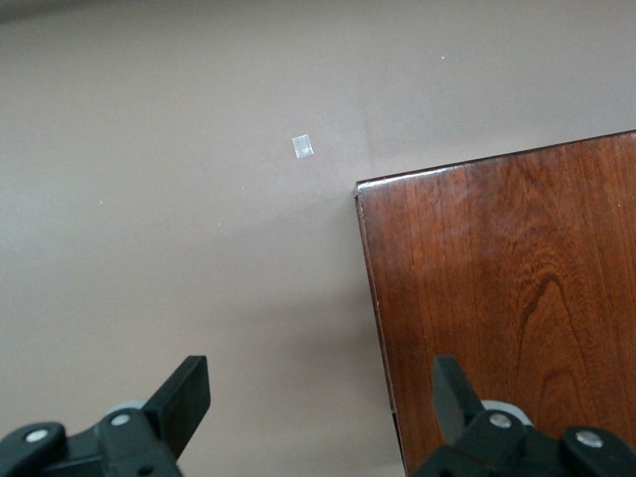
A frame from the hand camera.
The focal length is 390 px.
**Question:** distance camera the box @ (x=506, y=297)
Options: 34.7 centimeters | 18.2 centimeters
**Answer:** 34.7 centimeters

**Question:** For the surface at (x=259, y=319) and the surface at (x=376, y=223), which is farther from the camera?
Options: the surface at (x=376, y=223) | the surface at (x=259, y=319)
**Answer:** the surface at (x=259, y=319)

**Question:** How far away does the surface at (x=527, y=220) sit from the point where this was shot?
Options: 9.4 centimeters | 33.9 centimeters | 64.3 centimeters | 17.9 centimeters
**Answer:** 33.9 centimeters

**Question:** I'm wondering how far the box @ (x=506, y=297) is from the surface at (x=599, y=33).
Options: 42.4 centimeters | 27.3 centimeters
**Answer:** 42.4 centimeters

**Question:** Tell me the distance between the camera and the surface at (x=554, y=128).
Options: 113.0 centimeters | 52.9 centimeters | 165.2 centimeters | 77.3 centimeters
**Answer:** 52.9 centimeters

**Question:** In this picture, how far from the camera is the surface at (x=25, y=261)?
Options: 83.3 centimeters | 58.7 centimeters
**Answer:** 58.7 centimeters

